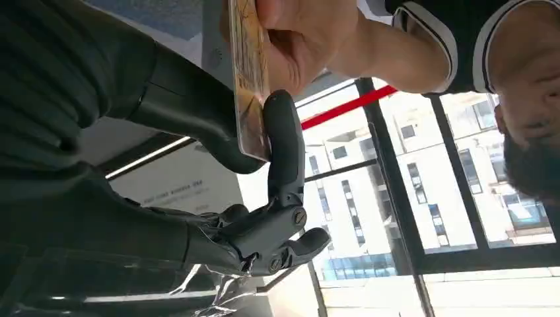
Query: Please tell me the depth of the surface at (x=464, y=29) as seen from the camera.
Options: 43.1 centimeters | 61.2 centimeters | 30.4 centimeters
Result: 61.2 centimeters
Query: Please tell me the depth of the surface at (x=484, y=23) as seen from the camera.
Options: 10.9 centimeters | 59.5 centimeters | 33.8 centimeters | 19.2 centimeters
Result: 59.5 centimeters
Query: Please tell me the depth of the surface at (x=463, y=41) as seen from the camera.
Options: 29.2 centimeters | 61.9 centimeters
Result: 61.9 centimeters
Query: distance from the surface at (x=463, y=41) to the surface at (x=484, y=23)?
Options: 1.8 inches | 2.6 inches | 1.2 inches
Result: 1.8 inches
